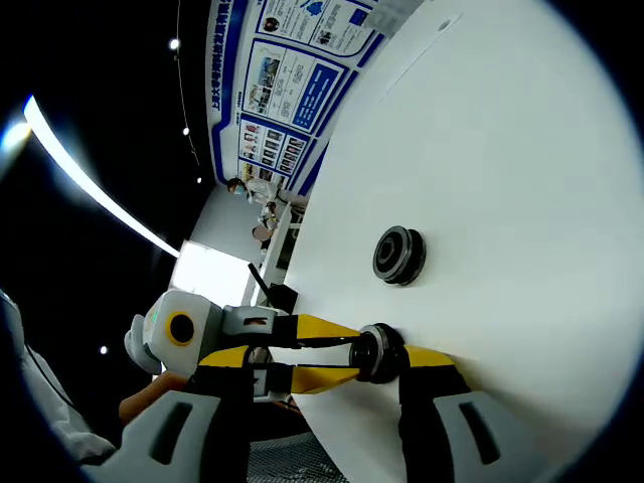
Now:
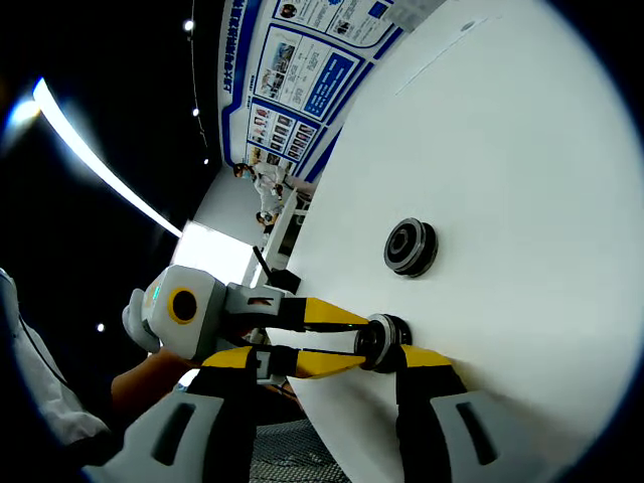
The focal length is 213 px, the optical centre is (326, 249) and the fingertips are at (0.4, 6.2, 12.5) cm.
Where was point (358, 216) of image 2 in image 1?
[348, 228]
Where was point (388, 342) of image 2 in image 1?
[381, 353]
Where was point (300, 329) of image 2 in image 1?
[295, 346]
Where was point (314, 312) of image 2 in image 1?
[306, 328]
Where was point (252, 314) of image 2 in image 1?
[248, 334]
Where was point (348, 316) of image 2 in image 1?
[340, 329]
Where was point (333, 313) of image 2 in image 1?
[325, 328]
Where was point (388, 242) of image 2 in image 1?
[376, 252]
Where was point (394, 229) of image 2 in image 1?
[381, 239]
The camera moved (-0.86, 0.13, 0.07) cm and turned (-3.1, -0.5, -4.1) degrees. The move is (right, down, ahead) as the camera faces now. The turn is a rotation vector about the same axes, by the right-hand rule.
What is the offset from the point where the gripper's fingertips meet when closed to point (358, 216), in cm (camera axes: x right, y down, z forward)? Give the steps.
Same point in image 1: (348, 228)
Lens distortion: small
Without the rotation = (348, 228) rotated by (3.1, 0.5, 4.1) degrees = (352, 218)
Parallax in x = 352 − 358 = -6 px, too small to triangulate
Depth by eye ≈ 29.7 cm
Right of the camera = (x − centre x) × depth ÷ focal length = (358 − 326) × 29.7 ÷ 213 = 4.5 cm
Down from the camera = (y − centre y) × depth ÷ focal length = (216 − 249) × 29.7 ÷ 213 = -4.6 cm
Offset = (right, down, depth) − fingertips = (4.5, -4.6, 29.7) − (0.4, 6.2, 12.5) = (4.1, -10.8, 17.2) cm
Would closing now pinch that exact spot? no
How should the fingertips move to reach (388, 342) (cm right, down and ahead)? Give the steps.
Same point in image 1: (381, 353)
Lens distortion: too large to triangulate
Depth by eye ≈ 12.0 cm
Right of the camera ≈ 3.9 cm
Down from the camera ≈ 5.8 cm
Offset = (right, down, depth) − fingertips = (3.9, 5.8, 12.0) − (0.4, 6.2, 12.5) = (3.5, -0.4, -0.5) cm
Would closing now pinch that exact spot? maybe
